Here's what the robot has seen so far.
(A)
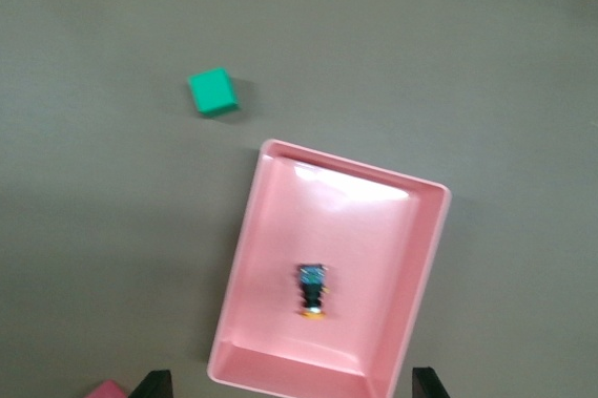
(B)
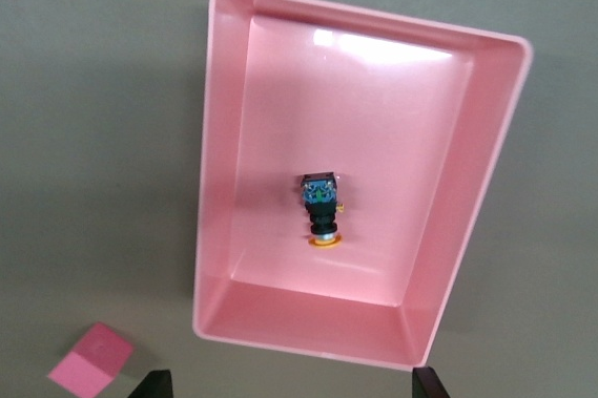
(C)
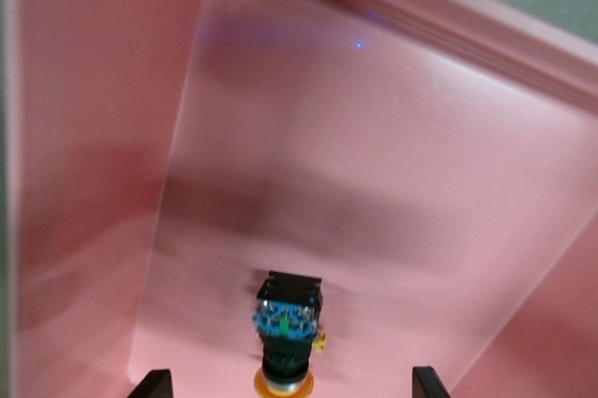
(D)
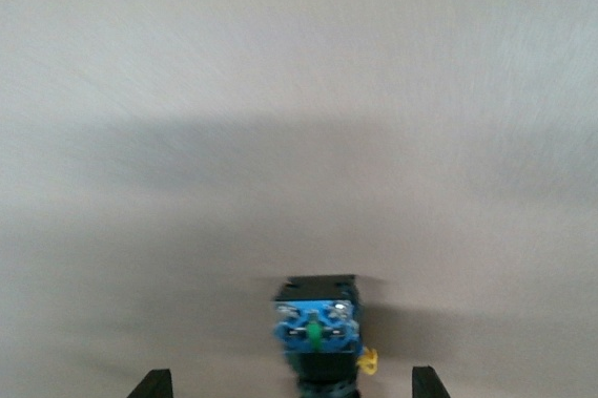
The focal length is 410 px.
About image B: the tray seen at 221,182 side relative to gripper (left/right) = left
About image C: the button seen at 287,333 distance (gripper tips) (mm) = 64
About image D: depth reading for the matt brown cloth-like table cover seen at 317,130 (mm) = 177
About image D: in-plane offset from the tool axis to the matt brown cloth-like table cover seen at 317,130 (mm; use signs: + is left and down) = -10, -99
